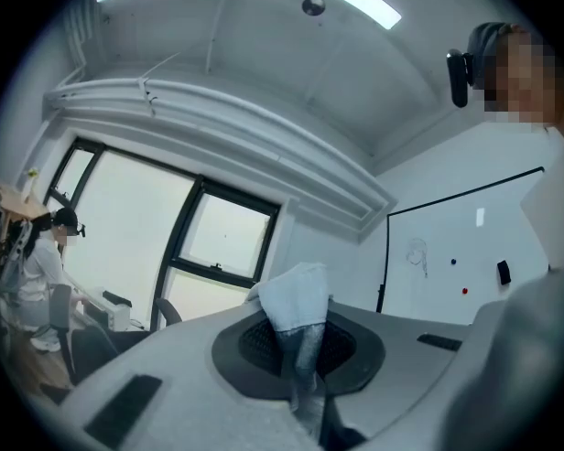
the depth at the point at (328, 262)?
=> 1349 millimetres.
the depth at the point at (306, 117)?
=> 1508 millimetres.
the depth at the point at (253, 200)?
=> 1454 millimetres.
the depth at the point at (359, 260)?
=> 1467 millimetres.
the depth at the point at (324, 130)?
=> 1580 millimetres.
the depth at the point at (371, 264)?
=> 1294 millimetres.
